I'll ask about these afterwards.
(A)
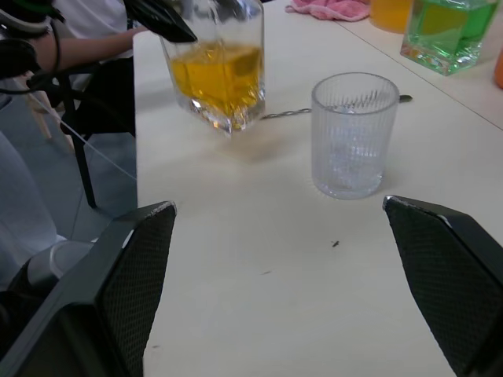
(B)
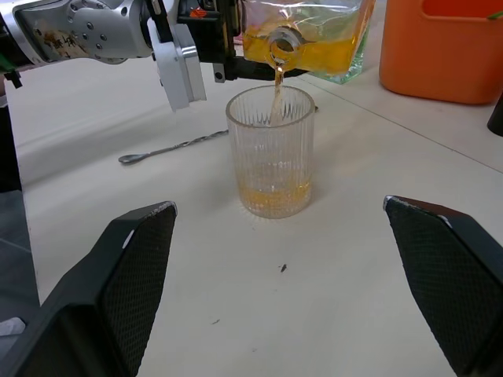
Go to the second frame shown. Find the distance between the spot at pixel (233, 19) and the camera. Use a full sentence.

The spot at pixel (233, 19) is at a depth of 23.3 centimeters.

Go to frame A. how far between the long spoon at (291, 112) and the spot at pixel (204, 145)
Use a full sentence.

The direct distance between the long spoon at (291, 112) and the spot at pixel (204, 145) works out to 11.9 centimeters.

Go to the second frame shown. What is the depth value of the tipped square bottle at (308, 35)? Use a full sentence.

Looking through the camera, the tipped square bottle at (308, 35) is about 22.3 centimeters away.

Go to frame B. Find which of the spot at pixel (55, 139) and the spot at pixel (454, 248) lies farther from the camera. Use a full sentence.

Of the pair the spot at pixel (55, 139) and the spot at pixel (454, 248), the one farther out is the spot at pixel (55, 139).

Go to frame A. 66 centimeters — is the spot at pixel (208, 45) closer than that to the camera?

yes

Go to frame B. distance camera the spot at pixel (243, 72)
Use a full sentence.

Looking through the camera, the spot at pixel (243, 72) is about 26.8 centimeters away.

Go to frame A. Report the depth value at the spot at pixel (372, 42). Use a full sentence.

The depth of the spot at pixel (372, 42) is 51.3 centimeters.

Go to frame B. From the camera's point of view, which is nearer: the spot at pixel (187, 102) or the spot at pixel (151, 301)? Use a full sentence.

From the camera's viewpoint, the closer of the spot at pixel (187, 102) and the spot at pixel (151, 301) is the spot at pixel (151, 301).

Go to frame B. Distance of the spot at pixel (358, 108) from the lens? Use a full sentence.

In camera coordinates, the spot at pixel (358, 108) has a depth of 40.2 centimeters.

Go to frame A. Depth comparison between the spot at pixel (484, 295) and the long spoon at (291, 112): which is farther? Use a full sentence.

Comparing how far the spot at pixel (484, 295) and the long spoon at (291, 112) are from the camera, the farther is the long spoon at (291, 112).

